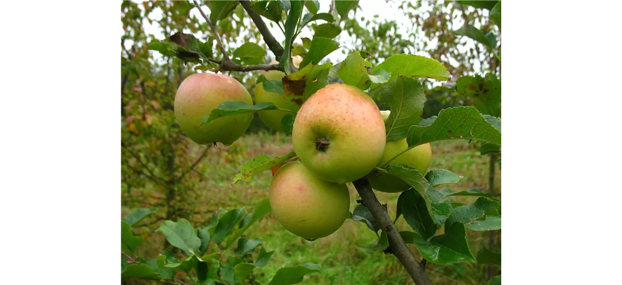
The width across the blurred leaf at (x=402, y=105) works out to 34 millimeters.
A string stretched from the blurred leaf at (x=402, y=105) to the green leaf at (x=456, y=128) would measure 47 millimeters.
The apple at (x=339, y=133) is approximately 73 millimeters in width.
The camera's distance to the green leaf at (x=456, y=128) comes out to 382 millimeters.
